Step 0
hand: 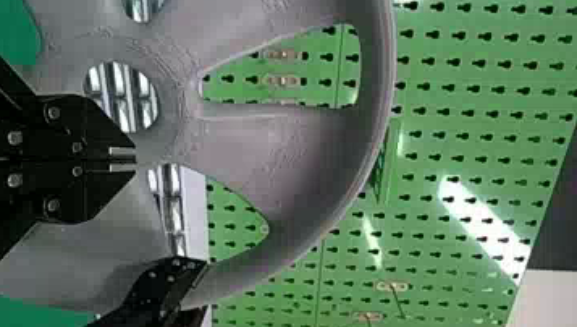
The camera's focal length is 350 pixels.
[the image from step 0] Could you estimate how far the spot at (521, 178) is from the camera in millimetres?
roughly 776 mm

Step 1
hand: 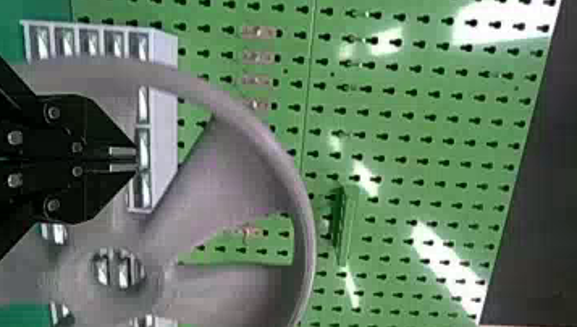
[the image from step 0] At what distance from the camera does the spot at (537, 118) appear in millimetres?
roughly 730 mm

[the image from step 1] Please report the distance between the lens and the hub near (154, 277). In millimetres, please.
roughly 243 mm

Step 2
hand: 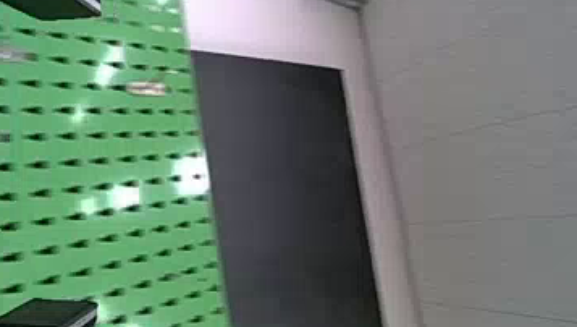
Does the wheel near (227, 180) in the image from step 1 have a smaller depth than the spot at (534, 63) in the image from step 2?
yes

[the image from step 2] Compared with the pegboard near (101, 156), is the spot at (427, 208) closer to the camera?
no

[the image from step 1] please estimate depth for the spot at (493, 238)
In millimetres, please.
roughly 851 mm

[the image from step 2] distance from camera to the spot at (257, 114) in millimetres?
roughly 985 mm

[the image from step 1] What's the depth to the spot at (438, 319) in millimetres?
roughly 909 mm

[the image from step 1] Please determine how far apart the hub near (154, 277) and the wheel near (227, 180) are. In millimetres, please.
roughly 85 mm

